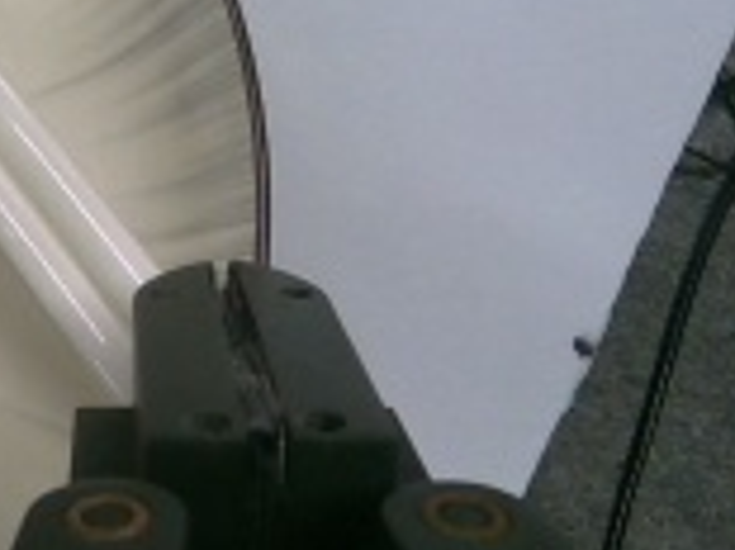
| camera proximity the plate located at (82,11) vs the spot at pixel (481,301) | plate located at (82,11) |
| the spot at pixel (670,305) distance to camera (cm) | 96.8 |
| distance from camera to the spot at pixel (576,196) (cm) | 17.4 |
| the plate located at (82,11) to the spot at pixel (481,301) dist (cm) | 7.4 |
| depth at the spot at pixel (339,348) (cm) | 9.3 |
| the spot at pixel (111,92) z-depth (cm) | 13.8 |
